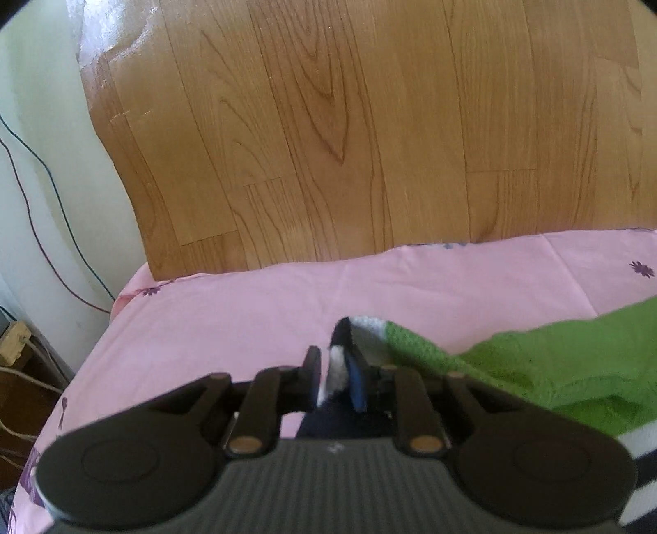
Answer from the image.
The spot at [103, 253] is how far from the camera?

37.6 cm

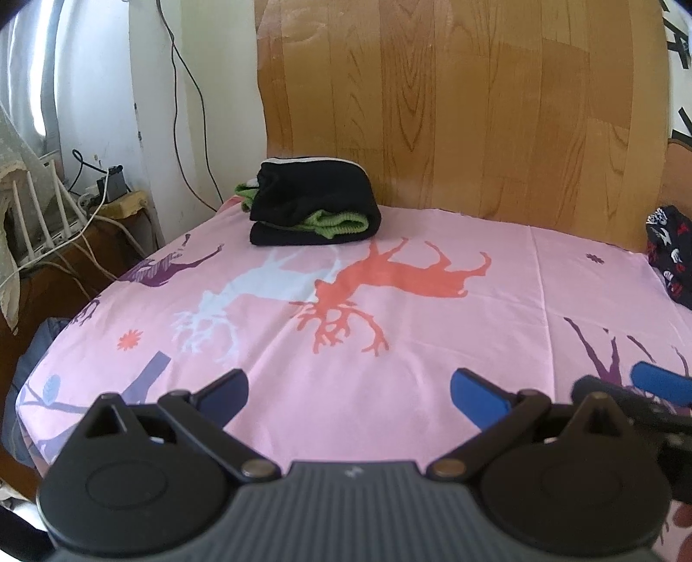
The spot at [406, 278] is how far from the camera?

34.6 cm

